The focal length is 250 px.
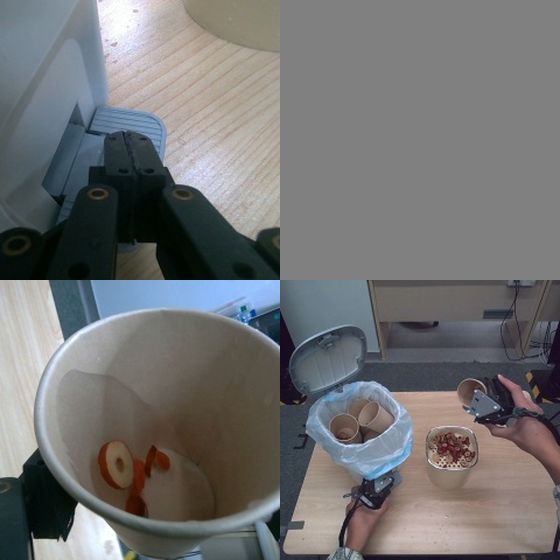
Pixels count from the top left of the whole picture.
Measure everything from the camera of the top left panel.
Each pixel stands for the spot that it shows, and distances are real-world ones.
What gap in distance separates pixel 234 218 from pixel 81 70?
90 mm

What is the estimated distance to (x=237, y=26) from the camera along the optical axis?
167 millimetres

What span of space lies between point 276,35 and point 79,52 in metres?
0.123

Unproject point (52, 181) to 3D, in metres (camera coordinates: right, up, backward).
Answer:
(-0.035, -0.017, -0.098)

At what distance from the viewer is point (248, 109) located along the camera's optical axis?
5.73 inches

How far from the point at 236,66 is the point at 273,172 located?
7.0cm

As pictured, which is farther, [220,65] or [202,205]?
[220,65]

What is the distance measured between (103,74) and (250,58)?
9.6cm

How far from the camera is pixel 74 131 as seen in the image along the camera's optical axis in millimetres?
125

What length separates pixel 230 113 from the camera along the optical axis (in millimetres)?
144

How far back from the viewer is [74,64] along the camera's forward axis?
0.311ft

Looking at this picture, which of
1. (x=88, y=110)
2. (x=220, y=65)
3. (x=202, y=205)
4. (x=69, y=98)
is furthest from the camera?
(x=220, y=65)

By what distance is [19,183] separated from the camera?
7.4 centimetres

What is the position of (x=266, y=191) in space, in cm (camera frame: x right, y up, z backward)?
(5.4, -2.3, -12.0)

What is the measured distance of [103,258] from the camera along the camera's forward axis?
0.049 meters

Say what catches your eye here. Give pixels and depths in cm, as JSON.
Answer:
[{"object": "grey ribbed pedal", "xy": [131, 124], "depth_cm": 13.0}]

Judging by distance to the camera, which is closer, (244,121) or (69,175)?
(69,175)

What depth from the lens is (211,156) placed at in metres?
0.130
